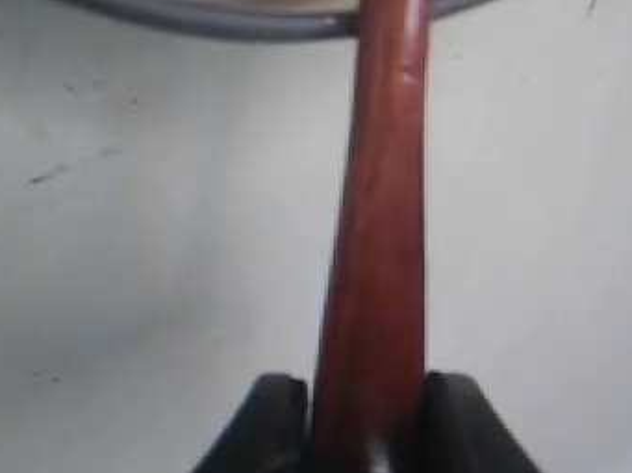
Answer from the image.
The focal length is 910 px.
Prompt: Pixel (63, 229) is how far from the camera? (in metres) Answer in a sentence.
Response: In this image, the depth of pixel (63, 229) is roughly 0.200 m.

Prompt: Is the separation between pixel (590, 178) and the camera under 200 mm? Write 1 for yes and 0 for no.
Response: 0

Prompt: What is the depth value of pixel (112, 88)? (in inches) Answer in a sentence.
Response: Seen from the camera, pixel (112, 88) lies at a depth of 7.0 in.

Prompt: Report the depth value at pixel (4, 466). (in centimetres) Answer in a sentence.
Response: Along the camera's viewing axis, pixel (4, 466) is 25.7 cm out.

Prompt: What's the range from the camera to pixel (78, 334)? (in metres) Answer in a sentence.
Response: In camera coordinates, pixel (78, 334) has a depth of 0.229 m.

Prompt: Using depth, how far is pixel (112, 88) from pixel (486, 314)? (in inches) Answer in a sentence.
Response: Measured point to point, pixel (112, 88) and pixel (486, 314) are 7.9 in apart.

